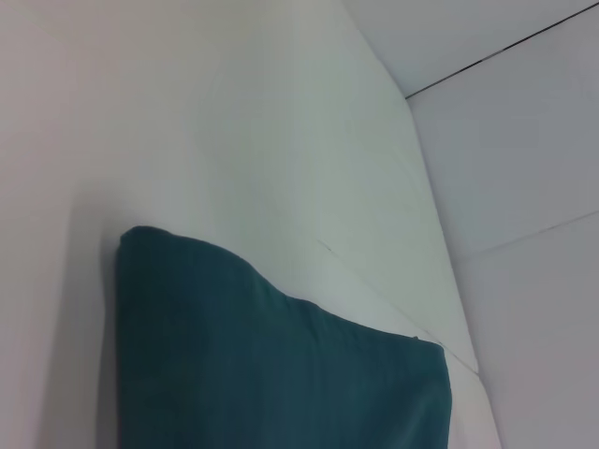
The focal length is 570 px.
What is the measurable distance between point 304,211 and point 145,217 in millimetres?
213

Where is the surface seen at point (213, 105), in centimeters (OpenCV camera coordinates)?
(-6.0, -9.2, 42.8)

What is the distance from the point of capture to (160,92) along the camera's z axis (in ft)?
1.216

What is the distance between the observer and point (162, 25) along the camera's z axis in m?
0.406

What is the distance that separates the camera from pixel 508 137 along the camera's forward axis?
1.006 meters

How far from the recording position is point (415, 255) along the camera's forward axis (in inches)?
30.90

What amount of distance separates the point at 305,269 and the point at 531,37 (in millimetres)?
826

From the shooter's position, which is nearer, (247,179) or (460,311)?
(247,179)

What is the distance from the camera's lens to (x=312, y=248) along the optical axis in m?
0.488

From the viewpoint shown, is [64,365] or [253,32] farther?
[253,32]

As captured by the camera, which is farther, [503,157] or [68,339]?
[503,157]

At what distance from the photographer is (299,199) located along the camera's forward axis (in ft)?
1.647

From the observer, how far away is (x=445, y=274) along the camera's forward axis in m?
0.918

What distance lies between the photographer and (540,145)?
0.964 metres

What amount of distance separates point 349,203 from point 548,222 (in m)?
0.444

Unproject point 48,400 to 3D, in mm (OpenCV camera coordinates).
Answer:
(-94, 66, 220)

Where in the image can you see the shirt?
[263, 375]

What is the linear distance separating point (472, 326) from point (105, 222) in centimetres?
75.3
